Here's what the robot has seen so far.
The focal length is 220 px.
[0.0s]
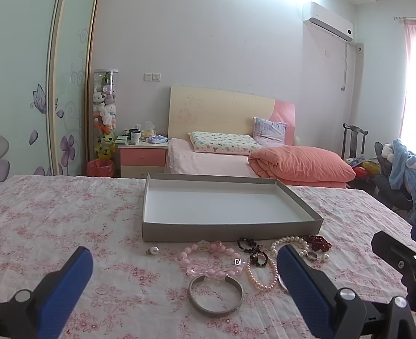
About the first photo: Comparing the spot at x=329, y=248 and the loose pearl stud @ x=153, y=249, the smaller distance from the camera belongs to the loose pearl stud @ x=153, y=249.
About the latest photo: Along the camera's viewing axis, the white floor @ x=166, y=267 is 27.2 centimetres out.
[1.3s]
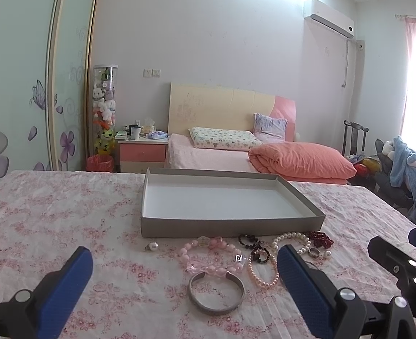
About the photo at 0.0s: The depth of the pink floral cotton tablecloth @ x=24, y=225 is 28.2 centimetres.
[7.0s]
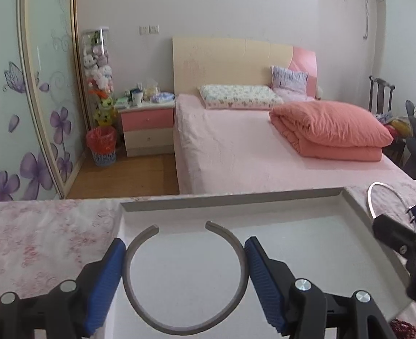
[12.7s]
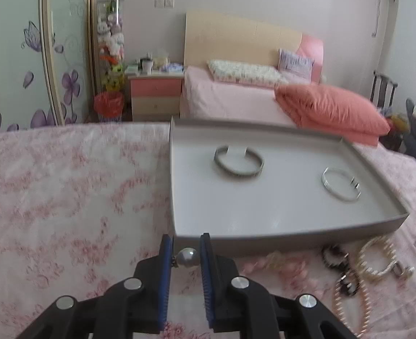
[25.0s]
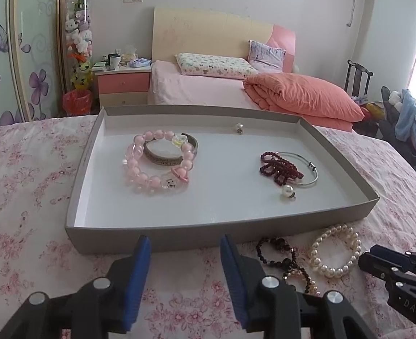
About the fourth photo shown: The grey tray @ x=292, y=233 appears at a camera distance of 17.5 centimetres.
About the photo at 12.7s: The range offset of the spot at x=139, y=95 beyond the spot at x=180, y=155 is 150.1 centimetres.
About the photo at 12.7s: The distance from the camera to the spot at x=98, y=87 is 198.3 centimetres.
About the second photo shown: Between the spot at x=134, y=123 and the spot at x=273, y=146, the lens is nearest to the spot at x=273, y=146.
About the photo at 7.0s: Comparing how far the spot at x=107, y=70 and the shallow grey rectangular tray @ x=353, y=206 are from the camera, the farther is the spot at x=107, y=70.
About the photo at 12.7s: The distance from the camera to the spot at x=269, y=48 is 195.8 centimetres.
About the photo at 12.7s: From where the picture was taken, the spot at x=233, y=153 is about 32.1 centimetres away.
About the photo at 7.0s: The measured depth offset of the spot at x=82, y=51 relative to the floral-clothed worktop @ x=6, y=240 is 135.4 centimetres.
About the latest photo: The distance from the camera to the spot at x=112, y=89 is 168.7 centimetres.
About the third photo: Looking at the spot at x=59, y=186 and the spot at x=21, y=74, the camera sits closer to the spot at x=21, y=74.
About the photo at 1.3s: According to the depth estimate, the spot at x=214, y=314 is 20.0 centimetres from the camera.
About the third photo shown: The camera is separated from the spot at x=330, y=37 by 194.4 centimetres.
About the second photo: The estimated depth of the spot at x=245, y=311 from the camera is 21.0 centimetres.
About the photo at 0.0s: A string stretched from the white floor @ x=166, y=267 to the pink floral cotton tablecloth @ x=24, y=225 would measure 27.0 centimetres.
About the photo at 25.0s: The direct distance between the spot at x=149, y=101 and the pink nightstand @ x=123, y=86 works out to 30.6 centimetres.
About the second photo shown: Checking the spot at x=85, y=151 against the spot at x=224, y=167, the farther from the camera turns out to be the spot at x=85, y=151.
